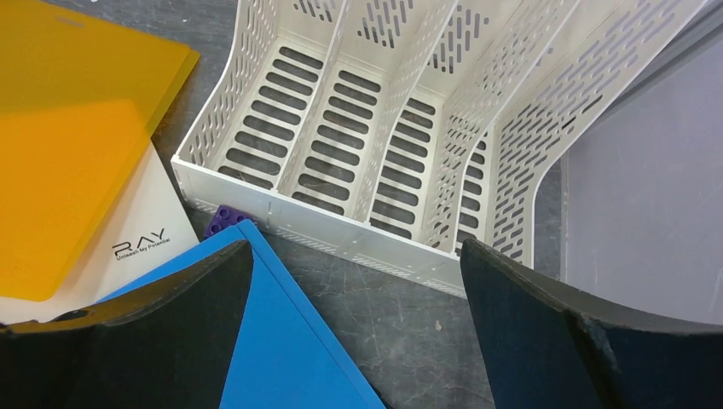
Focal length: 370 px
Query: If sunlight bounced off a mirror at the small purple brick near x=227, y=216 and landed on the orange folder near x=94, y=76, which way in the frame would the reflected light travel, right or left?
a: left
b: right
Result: a
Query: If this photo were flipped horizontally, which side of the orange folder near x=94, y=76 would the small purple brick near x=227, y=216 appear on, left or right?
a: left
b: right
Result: a
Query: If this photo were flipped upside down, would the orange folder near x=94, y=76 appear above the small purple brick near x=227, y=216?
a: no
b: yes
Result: a
